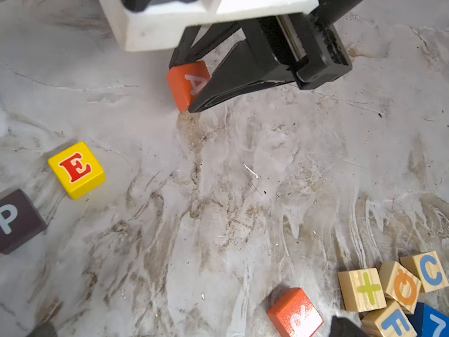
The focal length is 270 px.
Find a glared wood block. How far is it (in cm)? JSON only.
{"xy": [361, 285], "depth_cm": 22.5}
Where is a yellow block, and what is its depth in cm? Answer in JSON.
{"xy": [423, 265], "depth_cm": 24.6}
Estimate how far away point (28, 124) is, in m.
0.218
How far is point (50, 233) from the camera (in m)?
0.198
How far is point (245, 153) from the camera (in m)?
0.256
